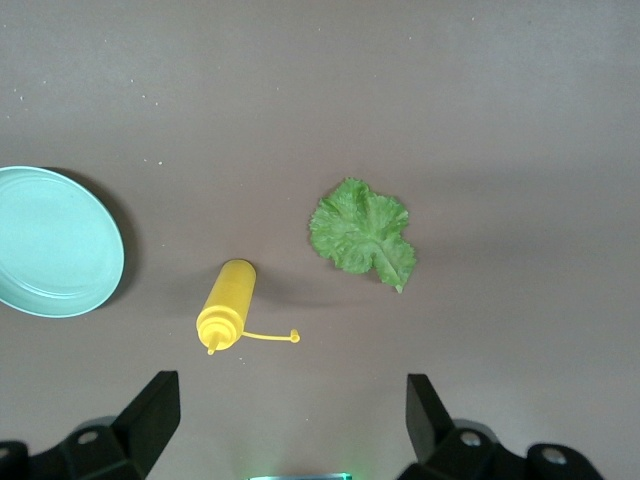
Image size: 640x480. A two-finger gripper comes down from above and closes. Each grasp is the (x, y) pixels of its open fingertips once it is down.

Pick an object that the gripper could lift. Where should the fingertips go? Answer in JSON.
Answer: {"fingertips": [[192, 305], [254, 328]]}

